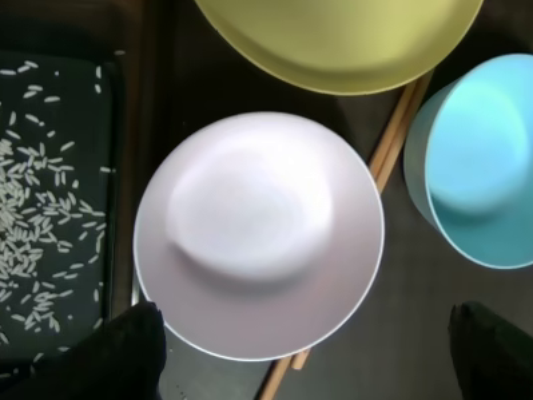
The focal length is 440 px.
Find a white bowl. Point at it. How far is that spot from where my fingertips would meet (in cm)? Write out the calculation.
Where the fingertips would meet: pixel (300, 324), depth ≈ 9.5 cm
White bowl: pixel (262, 222), depth ≈ 25.1 cm
Forward = object depth - fingertip depth = 25.1 - 9.5 = 15.6 cm
Right of the fingertips ≈ -2.4 cm
Down from the fingertips ≈ -0.4 cm
Distance = √(forward² + right² + down²) = √(15.6² + (-2.4)² + (-0.4)²) = 15.8 cm
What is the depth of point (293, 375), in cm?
26.7
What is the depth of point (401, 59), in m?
0.259
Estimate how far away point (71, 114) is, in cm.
21.9
